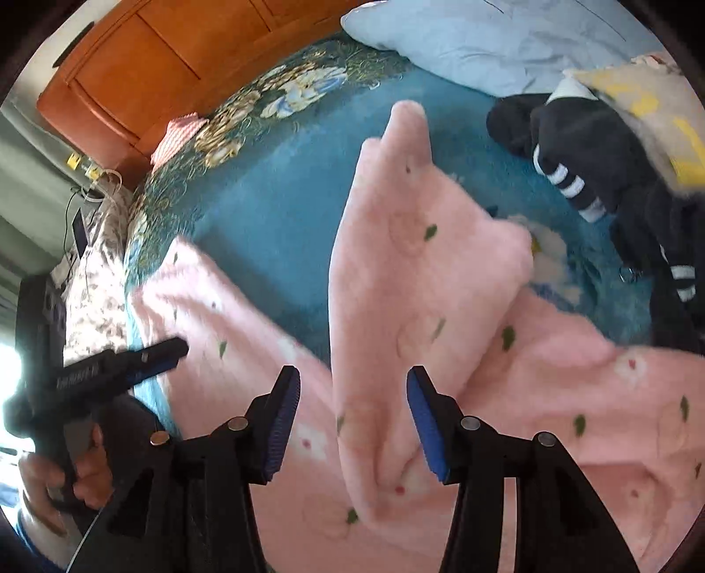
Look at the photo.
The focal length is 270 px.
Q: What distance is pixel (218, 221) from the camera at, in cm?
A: Maybe 36.4 centimeters.
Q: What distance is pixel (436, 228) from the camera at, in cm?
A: Maybe 22.1 centimeters.
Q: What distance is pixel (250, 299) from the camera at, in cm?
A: Maybe 28.7 centimeters.
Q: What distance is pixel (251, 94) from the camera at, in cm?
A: Maybe 52.7 centimeters.
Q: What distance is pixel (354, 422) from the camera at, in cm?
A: Maybe 17.8 centimeters.
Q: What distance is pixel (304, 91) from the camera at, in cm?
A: Maybe 43.7 centimeters.
